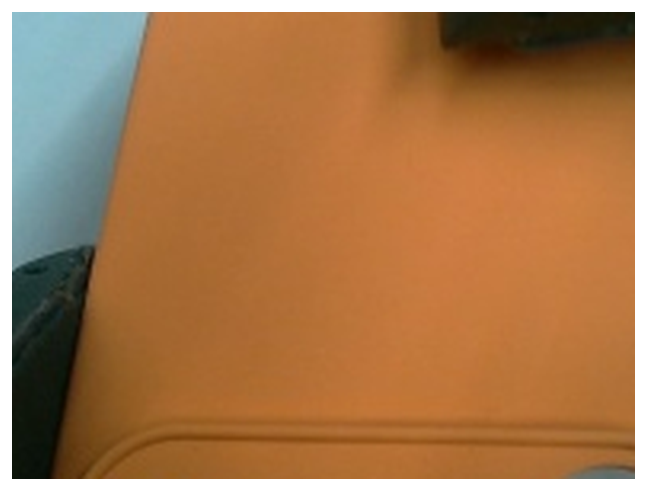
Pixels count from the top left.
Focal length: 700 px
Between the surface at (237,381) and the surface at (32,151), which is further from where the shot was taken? The surface at (32,151)
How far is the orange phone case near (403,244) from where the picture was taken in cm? 7.6 centimetres
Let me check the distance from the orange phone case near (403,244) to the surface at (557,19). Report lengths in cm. 2.9 centimetres
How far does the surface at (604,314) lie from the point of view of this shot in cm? 7.3 centimetres
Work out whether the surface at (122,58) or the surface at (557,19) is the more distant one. The surface at (122,58)
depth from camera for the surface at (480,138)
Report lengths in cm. 8.1 centimetres
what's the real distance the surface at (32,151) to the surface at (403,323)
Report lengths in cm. 13.3 centimetres
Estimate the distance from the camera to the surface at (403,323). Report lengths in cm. 7.3 centimetres
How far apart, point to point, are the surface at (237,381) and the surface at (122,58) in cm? 14.0 centimetres
